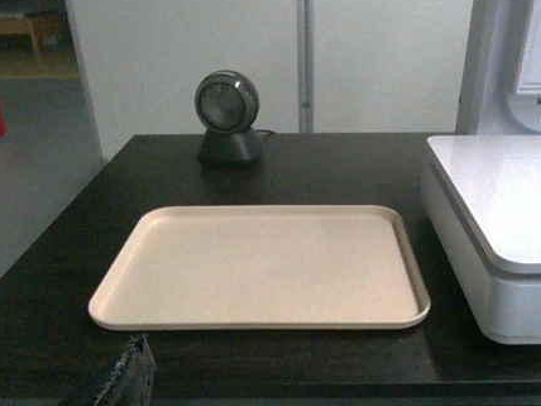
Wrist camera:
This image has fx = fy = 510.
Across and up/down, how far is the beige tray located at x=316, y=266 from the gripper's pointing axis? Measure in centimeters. 0.4 centimeters left, 20.8 centimeters down
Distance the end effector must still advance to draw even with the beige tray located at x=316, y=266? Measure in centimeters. about 35.3 centimeters
